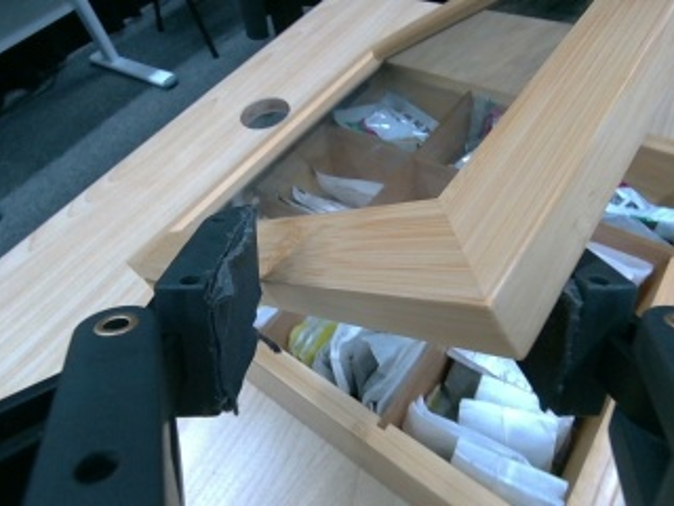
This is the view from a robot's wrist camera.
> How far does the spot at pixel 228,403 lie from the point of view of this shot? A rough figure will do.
9cm
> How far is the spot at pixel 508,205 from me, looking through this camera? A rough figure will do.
8cm
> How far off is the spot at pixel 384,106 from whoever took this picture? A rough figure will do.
33cm
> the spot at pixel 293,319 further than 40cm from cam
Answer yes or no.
No
